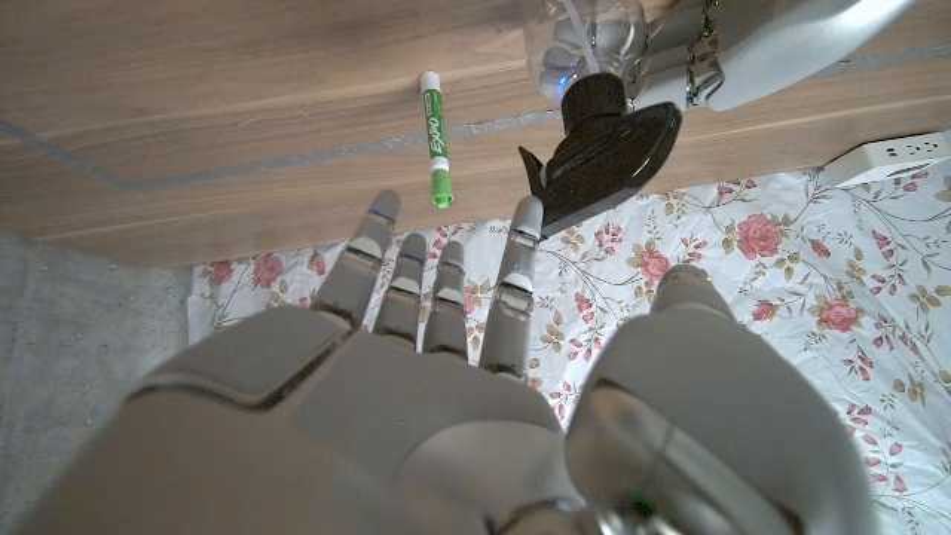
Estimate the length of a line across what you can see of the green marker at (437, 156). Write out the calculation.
Real size ≈ 12.2 cm
Endpoints: (429, 71), (443, 207)
Size in pixels = √((443 - 429)² + (207 - 71)²) = 137 px
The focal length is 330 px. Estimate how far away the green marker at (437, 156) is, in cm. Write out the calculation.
Distance = focal length · real size / size in pixels = 330 · 12.2 / 137 = 29.4 cm
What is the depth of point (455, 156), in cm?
43.2
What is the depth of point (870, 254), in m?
0.613
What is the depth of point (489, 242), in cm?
64.1
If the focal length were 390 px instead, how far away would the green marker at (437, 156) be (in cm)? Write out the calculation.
Distance = focal length · real size / size in pixels = 390 · 12.2 / 137 = 34.7 cm
